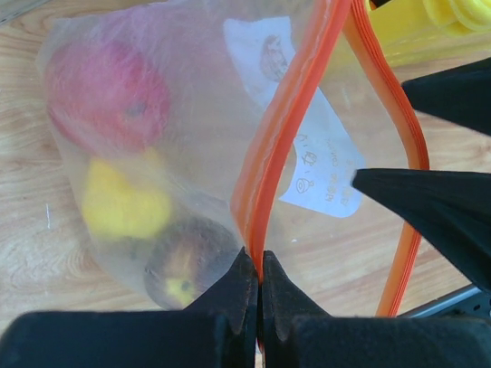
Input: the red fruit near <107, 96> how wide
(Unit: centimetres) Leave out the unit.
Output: 10.1
